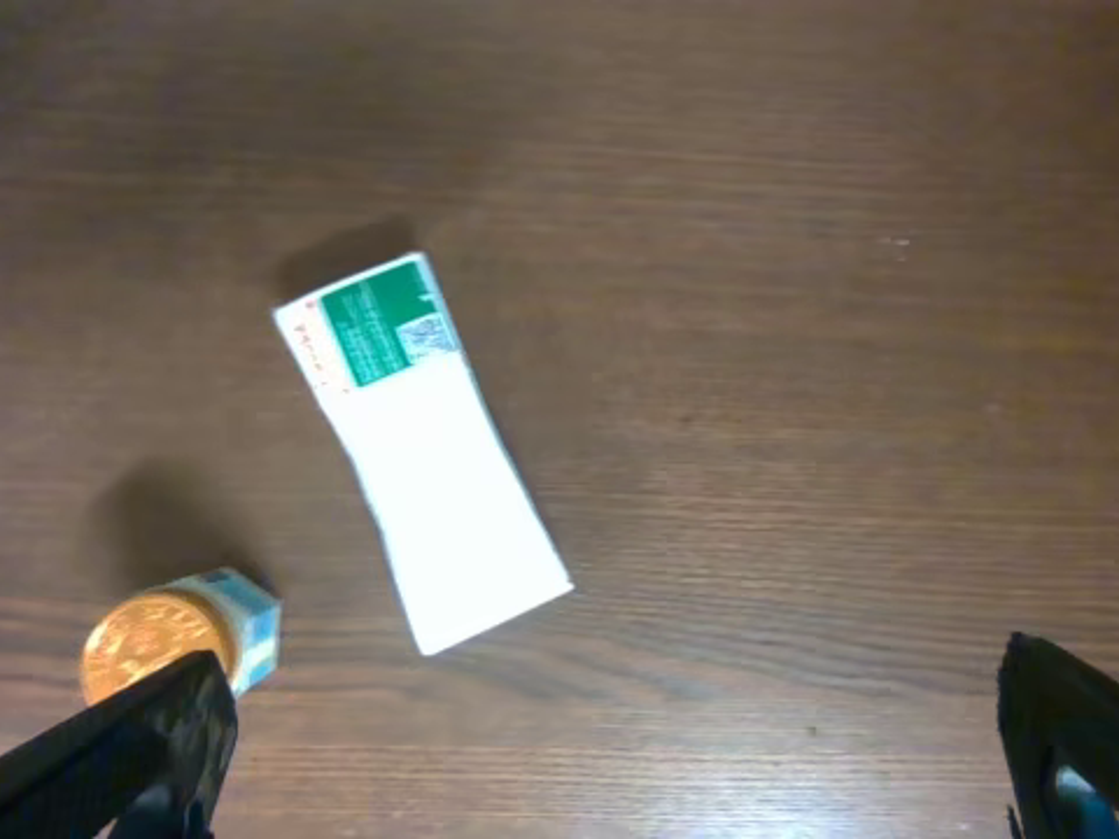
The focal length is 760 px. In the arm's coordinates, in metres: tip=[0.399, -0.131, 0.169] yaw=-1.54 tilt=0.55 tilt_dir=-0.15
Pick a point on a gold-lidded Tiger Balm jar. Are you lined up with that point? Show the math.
Gold-lidded Tiger Balm jar: pixel (206, 614)
Going straight down, the gripper lands at: (536, 580)
Offset right in the image ≈ -0.094 m
Offset up in the image ≈ -0.007 m
Image right, in the arm's axes = (cos(yaw), sin(yaw)) = (cos(-1.54), sin(-1.54)) = (0.031, -1.000)
Image up, in the arm's axes = (-sin(yaw), cos(yaw)) = (1.000, 0.031)
Move = offset right × image right + offset up × image up = -0.094 × (0.031, -1.000) + (-0.007) × (1.000, 0.031) = (-0.010, 0.094) m
Goal = tip + move = (0.399, -0.131) + (-0.010, 0.094) = (0.389, -0.037) m
Length of the move = √((-0.010)² + 0.094²) = 0.095 m
Lined up (within 0.02 m)? 0.095 ≥ 0.02, so no
